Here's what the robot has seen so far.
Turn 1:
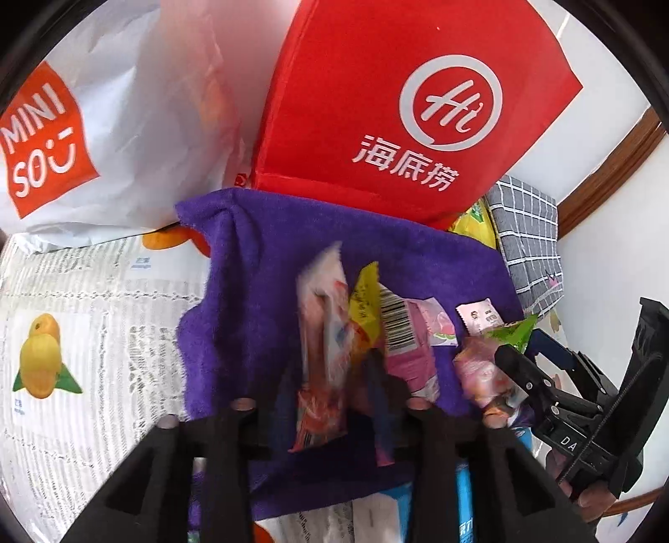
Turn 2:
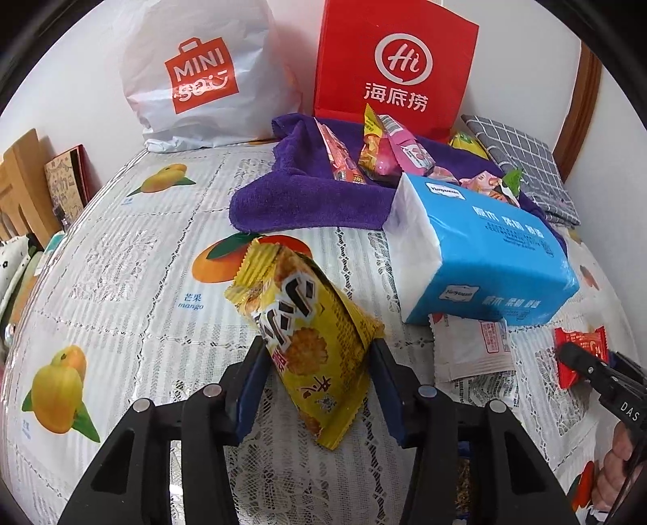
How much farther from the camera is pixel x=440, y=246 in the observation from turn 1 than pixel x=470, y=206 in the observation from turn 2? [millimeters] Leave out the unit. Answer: 124
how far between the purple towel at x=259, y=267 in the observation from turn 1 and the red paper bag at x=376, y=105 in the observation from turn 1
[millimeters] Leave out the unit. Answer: 142
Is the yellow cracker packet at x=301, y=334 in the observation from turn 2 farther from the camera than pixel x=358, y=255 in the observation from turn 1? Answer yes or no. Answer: No.
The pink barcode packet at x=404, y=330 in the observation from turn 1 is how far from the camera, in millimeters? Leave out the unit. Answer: 122
